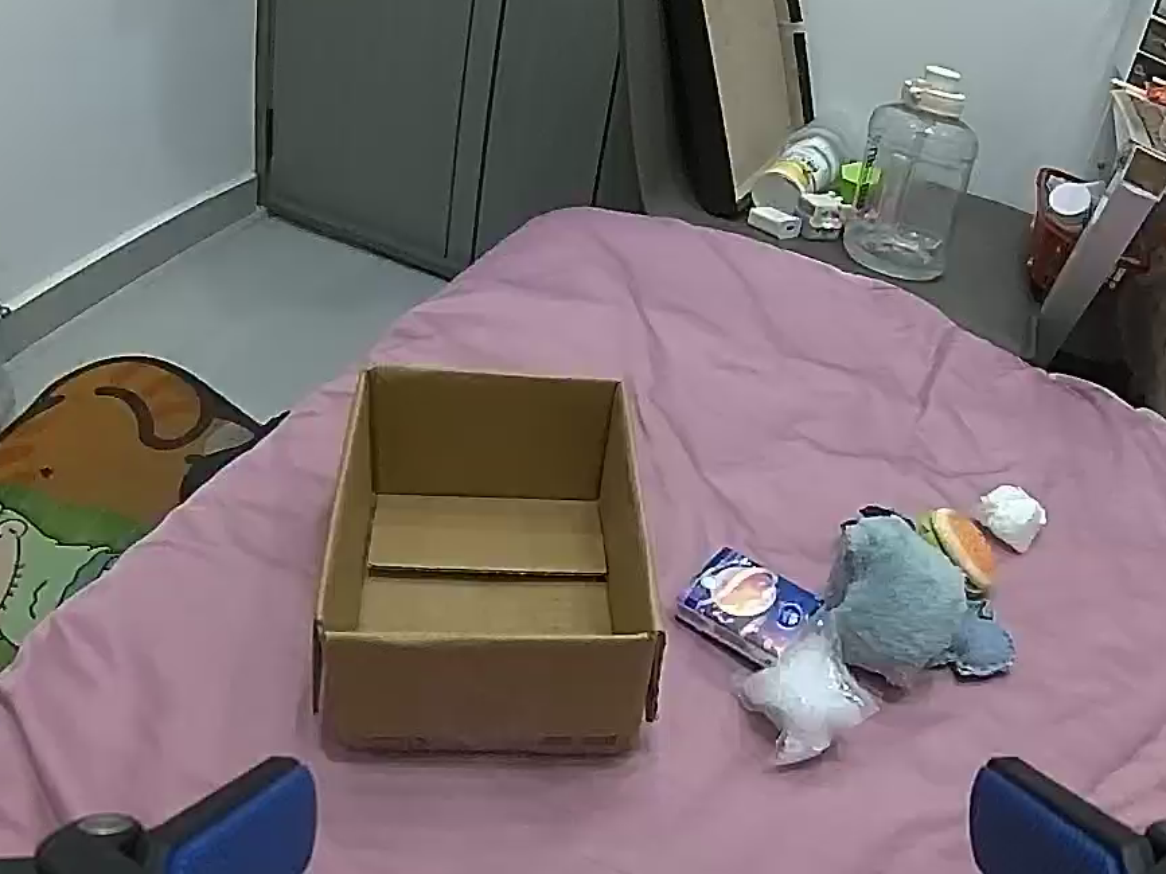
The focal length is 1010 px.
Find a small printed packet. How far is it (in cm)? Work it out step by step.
Pixel: (751, 609)
Edges: (695, 577), (795, 635)
Span in the image = √((795 - 695)² + (635 - 577)²) = 116 px
Actual span ≈ 6.8 cm
Distance from the camera = focal length × actual span / span in the image = 1010 × 6.8 / 116 = 59.2 cm
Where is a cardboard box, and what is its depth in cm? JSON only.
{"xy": [490, 597], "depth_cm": 56.6}
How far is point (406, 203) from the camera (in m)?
1.689
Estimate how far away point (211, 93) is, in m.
1.550
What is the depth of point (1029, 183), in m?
1.245
